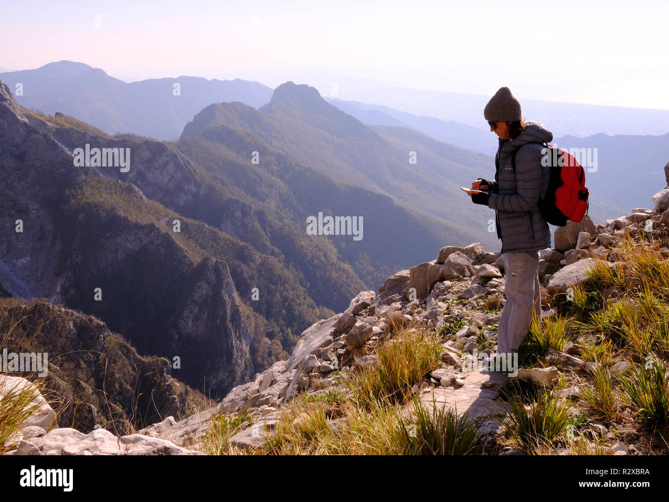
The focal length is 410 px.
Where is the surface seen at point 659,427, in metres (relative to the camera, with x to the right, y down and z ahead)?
(2.61, 1.42, 3.26)

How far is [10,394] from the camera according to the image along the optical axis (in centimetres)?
364

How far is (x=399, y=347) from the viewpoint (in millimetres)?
5038

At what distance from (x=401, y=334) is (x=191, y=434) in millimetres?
3849

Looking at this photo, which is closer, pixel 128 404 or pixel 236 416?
pixel 236 416

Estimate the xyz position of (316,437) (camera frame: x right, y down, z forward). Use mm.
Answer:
(-171, 1805, 3939)

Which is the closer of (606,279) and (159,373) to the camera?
(606,279)

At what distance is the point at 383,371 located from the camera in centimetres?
483

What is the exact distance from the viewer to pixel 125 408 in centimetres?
5434

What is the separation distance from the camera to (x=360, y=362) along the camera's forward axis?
5.96 metres

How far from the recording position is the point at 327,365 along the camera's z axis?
726 cm

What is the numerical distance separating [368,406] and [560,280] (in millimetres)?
3914

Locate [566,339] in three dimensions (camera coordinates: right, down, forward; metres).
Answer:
(2.83, 1.08, 4.95)

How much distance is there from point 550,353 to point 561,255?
3.78 metres

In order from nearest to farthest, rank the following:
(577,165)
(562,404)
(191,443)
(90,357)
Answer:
1. (562,404)
2. (577,165)
3. (191,443)
4. (90,357)

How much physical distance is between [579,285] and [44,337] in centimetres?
6077

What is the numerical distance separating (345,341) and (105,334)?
2440 inches

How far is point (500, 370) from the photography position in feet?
15.8

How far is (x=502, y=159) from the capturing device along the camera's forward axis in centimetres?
450

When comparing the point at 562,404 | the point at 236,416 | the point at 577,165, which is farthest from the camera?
the point at 236,416

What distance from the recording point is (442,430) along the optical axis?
3.27m

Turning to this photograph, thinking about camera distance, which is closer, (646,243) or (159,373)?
(646,243)

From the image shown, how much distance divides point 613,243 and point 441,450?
6225 mm
